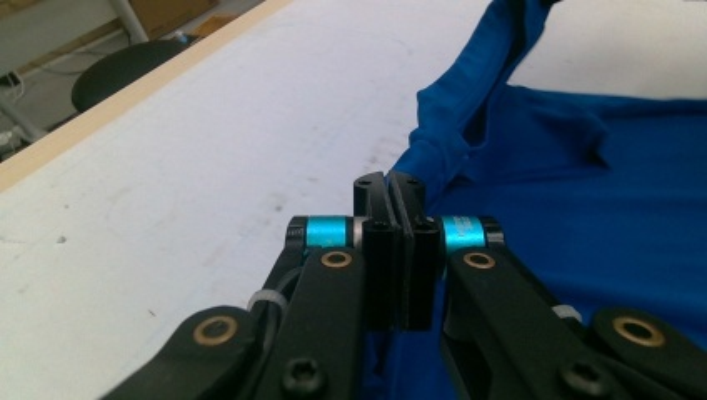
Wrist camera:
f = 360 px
pixel <292, 165> further from lens than pixel <616, 49>
No.

How far does the camera sit from pixel <504, 27>?
0.200 m.

Work out how far pixel <612, 270> is from the camera's viewpoint.
0.189 m.

Would pixel <45, 130> be farther from the viewpoint than pixel <471, 310>?
Yes.

How far back from the lens is pixel <39, 255>?
0.240 m.

how far is it pixel <471, 310> to pixel <616, 49>
0.370 m.

